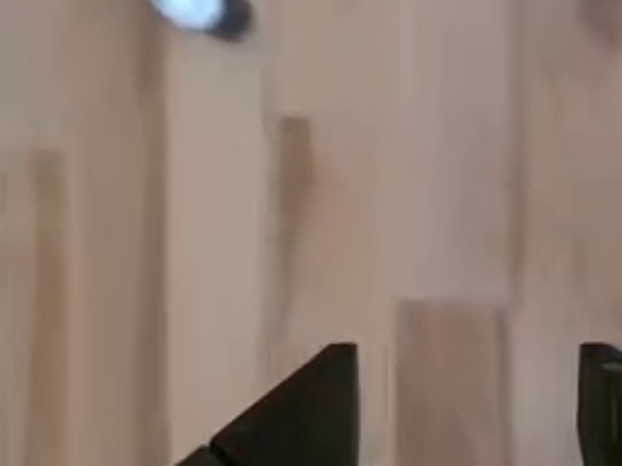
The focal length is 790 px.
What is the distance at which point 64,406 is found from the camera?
12.55 inches

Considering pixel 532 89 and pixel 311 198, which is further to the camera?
pixel 311 198

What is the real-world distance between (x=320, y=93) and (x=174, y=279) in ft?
0.29

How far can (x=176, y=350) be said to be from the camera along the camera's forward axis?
30.0 centimetres

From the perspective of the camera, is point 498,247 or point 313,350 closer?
point 498,247

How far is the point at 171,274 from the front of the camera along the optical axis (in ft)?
0.98

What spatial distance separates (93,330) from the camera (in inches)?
12.31

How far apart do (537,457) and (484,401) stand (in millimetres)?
25

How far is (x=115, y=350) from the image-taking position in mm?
310

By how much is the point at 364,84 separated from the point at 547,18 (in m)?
0.06

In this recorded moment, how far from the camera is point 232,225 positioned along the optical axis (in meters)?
0.29

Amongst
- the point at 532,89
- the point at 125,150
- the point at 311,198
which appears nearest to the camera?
the point at 532,89

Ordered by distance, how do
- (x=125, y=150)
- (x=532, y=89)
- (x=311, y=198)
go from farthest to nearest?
(x=125, y=150) > (x=311, y=198) > (x=532, y=89)

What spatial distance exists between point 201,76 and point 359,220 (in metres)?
0.08

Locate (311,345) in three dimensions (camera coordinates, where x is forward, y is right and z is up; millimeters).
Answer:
(282, 1, -40)

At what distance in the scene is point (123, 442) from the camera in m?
0.31

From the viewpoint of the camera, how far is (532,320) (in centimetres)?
25.4

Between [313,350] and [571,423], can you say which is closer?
[571,423]

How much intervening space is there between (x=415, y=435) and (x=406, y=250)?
0.210ft

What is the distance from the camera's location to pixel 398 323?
10.64 inches

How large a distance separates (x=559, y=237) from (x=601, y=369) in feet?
0.54

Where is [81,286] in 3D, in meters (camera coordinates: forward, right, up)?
(0.314, -0.086, -0.020)

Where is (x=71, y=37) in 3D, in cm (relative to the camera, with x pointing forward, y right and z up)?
(31.1, -8.9, 7.4)
